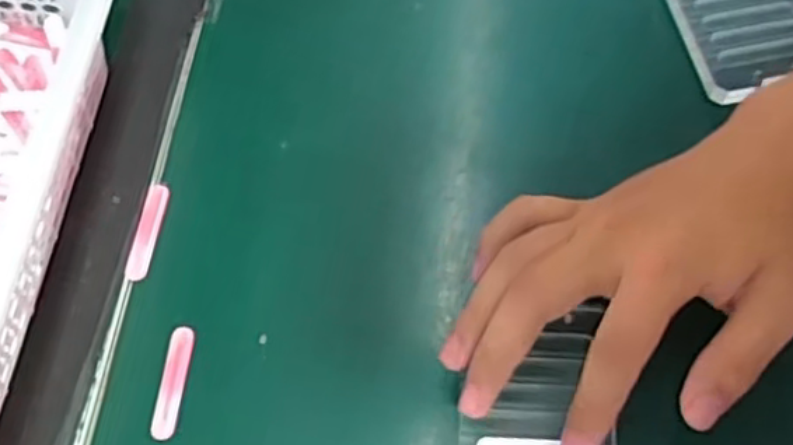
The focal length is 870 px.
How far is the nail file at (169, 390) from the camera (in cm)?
39.5
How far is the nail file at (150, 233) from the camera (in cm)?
43.0
